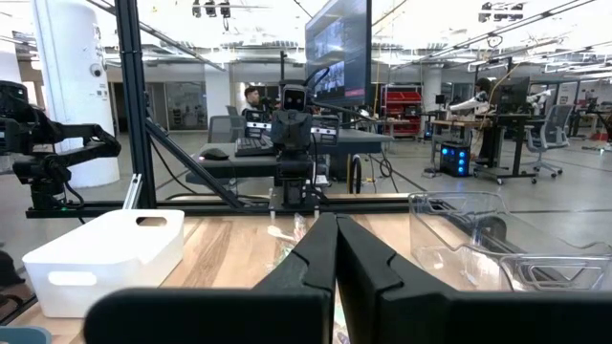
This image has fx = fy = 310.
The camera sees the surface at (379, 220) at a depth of 730 mm.
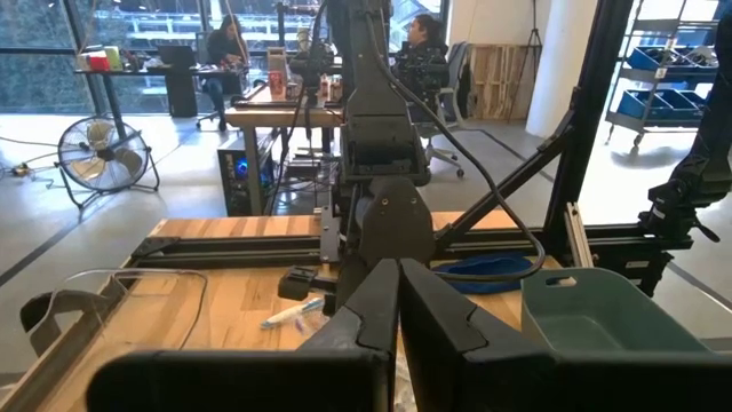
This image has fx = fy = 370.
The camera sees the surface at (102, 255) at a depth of 2191 mm.
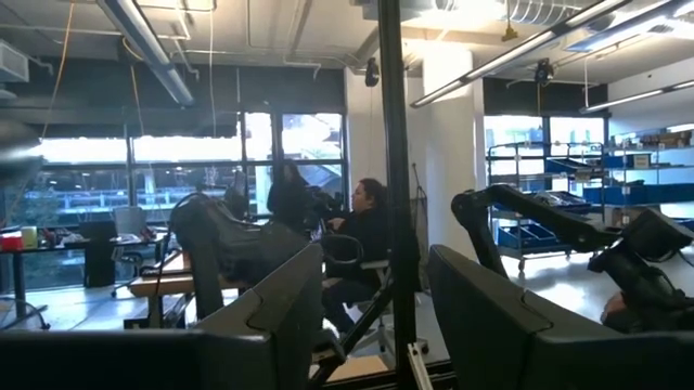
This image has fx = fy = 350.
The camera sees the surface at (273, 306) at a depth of 66 mm.
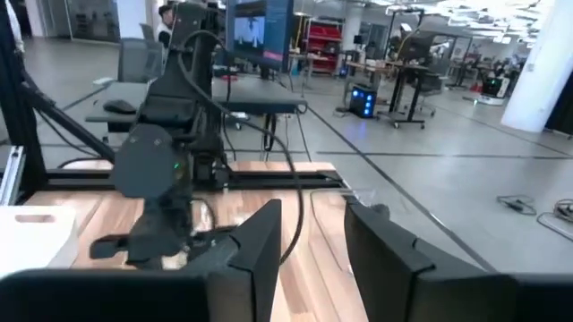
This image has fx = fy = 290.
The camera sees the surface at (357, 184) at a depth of 2787 mm.
